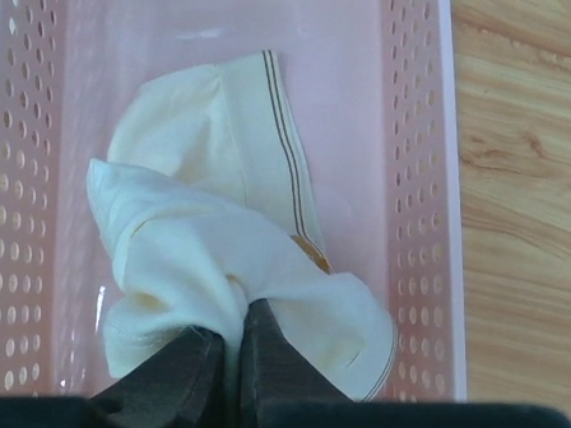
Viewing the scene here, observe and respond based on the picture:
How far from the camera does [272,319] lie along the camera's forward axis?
120mm

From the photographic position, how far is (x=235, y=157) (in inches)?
12.13

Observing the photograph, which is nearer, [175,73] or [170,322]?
[170,322]

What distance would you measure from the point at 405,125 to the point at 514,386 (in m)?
0.164

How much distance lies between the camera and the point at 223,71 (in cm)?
31.9

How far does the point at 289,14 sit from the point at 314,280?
0.771 feet

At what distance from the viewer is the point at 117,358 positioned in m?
0.129

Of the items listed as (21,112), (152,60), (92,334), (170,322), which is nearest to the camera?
(170,322)

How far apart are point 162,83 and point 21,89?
76mm

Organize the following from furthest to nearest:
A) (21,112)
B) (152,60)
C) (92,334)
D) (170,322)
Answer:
(152,60), (92,334), (21,112), (170,322)

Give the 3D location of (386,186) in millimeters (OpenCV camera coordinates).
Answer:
(59, -16, 326)

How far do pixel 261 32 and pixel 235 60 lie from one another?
2.7 centimetres

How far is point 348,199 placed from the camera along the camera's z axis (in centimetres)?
32.5

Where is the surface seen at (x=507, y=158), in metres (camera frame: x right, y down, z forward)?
(0.136, -0.034, 0.342)

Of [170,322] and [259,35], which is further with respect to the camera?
[259,35]

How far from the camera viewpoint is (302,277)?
14.9 cm

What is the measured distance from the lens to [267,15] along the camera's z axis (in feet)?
1.105

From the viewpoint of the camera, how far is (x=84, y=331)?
0.297m

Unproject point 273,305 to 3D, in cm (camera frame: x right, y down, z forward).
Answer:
(-0.3, 2.3, 13.9)

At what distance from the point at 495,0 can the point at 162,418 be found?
1.197 feet

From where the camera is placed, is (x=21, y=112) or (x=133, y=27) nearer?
(x=21, y=112)

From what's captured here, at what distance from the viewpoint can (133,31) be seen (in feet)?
1.073
